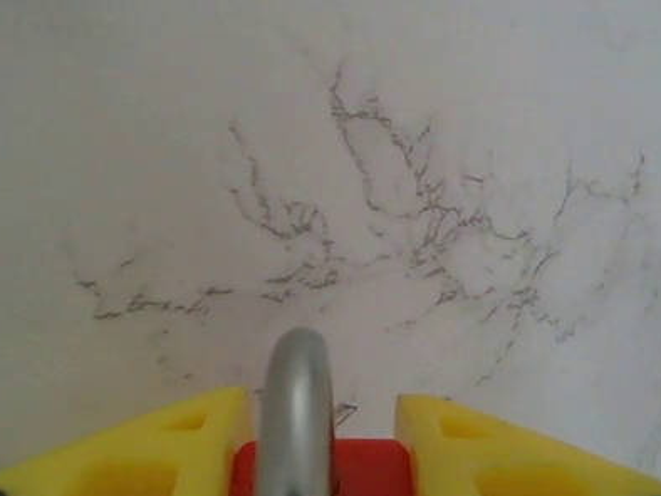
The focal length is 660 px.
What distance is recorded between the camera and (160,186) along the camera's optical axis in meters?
0.09

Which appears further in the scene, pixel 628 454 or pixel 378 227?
pixel 628 454

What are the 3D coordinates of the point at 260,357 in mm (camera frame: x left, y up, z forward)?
(12, -18, 109)

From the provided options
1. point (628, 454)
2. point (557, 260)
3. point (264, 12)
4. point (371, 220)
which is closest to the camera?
point (264, 12)

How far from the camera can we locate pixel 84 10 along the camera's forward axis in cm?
8.5

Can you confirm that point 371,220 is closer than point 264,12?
No

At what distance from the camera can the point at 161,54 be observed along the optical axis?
9.3cm

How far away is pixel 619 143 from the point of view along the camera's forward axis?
0.21 meters

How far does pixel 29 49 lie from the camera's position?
0.08 meters

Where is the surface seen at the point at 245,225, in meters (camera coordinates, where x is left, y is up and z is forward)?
(0.014, 0.004, 0.105)

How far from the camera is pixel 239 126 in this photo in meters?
0.10

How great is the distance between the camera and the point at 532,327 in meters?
0.17

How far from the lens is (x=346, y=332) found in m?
0.12

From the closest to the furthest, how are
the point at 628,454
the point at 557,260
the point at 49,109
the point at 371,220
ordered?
the point at 49,109 → the point at 371,220 → the point at 557,260 → the point at 628,454

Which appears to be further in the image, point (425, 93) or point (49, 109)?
point (425, 93)

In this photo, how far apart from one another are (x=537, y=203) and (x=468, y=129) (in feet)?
0.12

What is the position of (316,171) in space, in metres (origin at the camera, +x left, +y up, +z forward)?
(0.003, 0.014, 0.116)

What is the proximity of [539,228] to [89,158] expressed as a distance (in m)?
0.12

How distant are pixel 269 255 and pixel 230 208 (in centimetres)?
1.1

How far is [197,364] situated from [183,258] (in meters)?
0.02

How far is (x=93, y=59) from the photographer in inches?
3.39
